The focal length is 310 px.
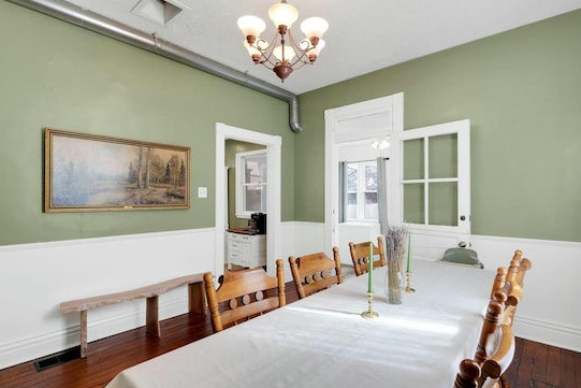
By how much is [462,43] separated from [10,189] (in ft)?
14.3

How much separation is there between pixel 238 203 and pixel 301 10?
4.45 metres

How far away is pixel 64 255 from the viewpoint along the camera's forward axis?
269 cm

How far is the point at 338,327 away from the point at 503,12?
3.09m

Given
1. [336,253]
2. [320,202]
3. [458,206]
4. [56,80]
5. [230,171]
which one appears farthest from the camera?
[230,171]

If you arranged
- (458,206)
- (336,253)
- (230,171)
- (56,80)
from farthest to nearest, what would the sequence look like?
(230,171), (458,206), (56,80), (336,253)

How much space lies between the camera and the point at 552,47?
2.79 meters

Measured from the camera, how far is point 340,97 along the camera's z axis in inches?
171

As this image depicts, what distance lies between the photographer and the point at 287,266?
15.7 ft

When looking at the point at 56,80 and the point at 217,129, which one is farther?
the point at 217,129

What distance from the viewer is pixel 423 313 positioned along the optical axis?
1.46 meters

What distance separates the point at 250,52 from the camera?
85.9 inches

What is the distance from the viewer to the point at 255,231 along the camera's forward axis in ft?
17.8

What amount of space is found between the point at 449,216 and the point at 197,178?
9.32ft

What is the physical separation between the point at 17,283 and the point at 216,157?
7.09ft

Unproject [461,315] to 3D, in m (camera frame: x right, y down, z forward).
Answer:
(0.79, 0.56, 1.43)

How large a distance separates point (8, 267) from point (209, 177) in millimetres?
1949

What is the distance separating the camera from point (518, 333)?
9.53 feet

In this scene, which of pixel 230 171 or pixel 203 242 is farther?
pixel 230 171

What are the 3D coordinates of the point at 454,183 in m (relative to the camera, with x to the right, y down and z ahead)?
(1.74, -0.11, 3.26)

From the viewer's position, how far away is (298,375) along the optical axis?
3.10ft

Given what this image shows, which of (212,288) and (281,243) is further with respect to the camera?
(281,243)

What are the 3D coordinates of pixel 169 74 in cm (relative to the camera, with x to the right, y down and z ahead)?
(-131, -129, 342)
